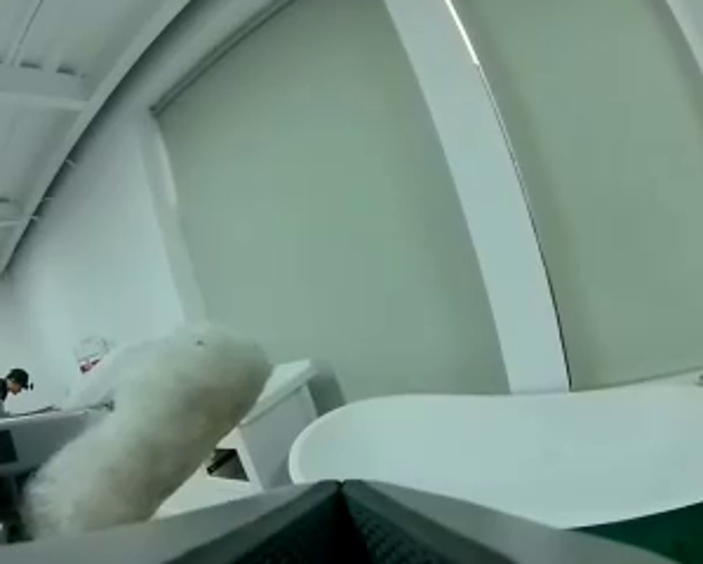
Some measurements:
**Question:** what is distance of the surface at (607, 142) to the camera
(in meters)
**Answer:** 1.03

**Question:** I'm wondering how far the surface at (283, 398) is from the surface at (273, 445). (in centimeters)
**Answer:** 19

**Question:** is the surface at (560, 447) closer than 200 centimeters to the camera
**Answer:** yes

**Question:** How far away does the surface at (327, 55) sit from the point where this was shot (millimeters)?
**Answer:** 1448

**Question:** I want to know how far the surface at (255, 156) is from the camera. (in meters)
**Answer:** 1.69

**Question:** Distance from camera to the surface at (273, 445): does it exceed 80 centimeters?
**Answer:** yes

